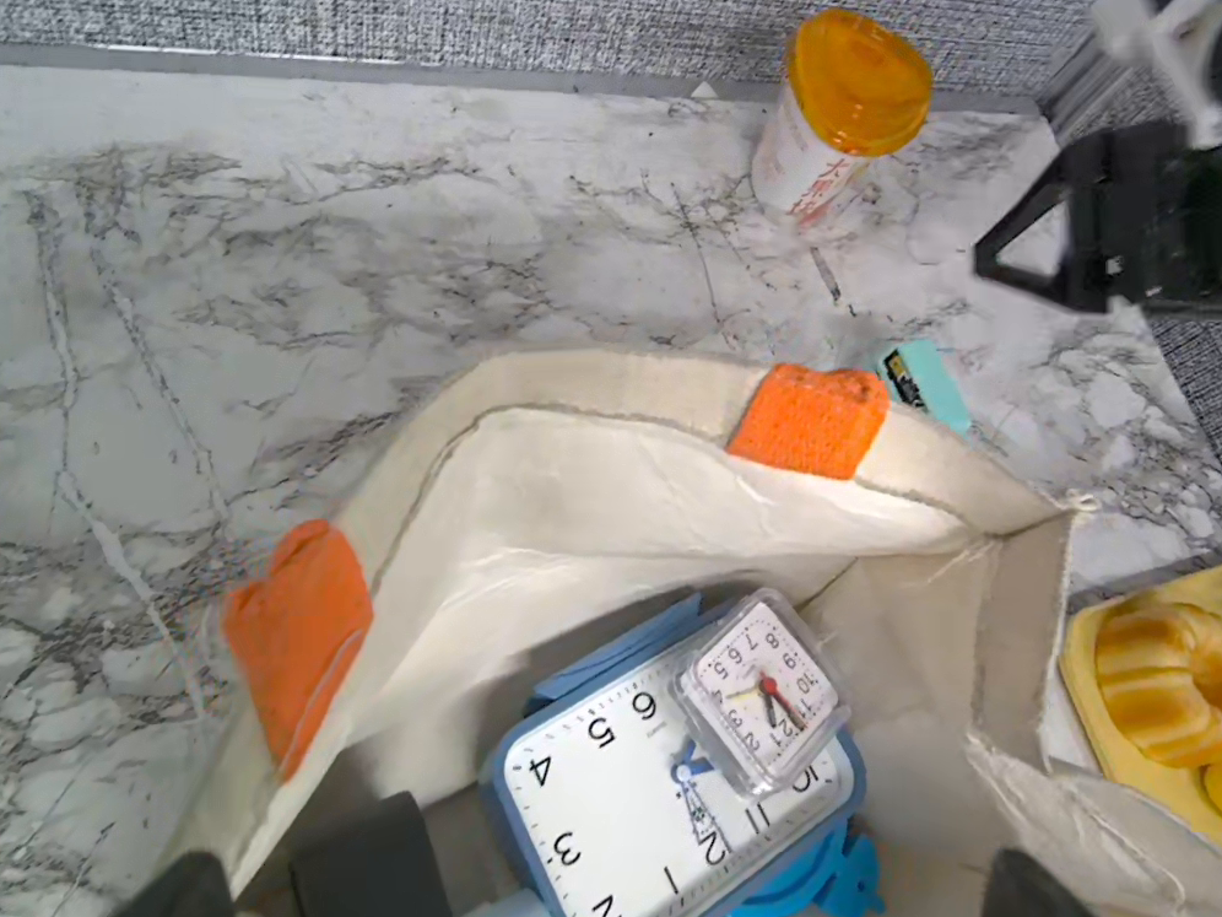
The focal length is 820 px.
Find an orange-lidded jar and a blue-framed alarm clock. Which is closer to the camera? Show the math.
Orange-lidded jar: pixel (853, 100), depth: about 48.9 cm
Blue-framed alarm clock: pixel (657, 826), depth: about 33.0 cm
Compare the depths: 33.0 < 48.9
Answer: blue-framed alarm clock
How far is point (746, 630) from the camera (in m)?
0.34
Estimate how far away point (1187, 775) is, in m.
0.49
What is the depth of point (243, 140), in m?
0.48
